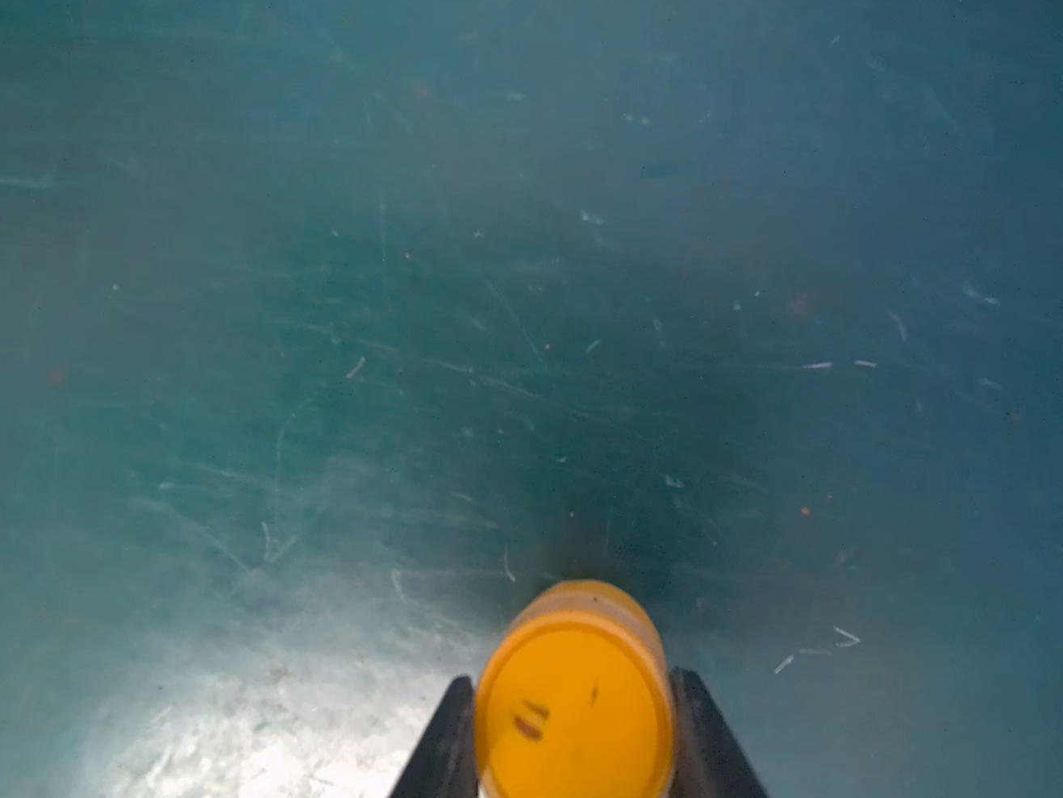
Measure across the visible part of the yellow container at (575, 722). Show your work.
Physical size ≈ 2.9 cm
Edges: (476, 717), (672, 717)
Size in the image = 672 - 476 = 196 px
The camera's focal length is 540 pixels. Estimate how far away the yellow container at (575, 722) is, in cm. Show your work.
Distance = focal length × physical size / size in the image = 540 × 2.9 / 196 = 8.0 cm
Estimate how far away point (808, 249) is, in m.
0.123
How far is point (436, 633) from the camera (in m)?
0.121
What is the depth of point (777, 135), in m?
0.123
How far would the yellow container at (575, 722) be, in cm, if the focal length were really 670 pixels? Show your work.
Distance = focal length × physical size / size in the image = 670 × 2.9 / 196 = 9.9 cm
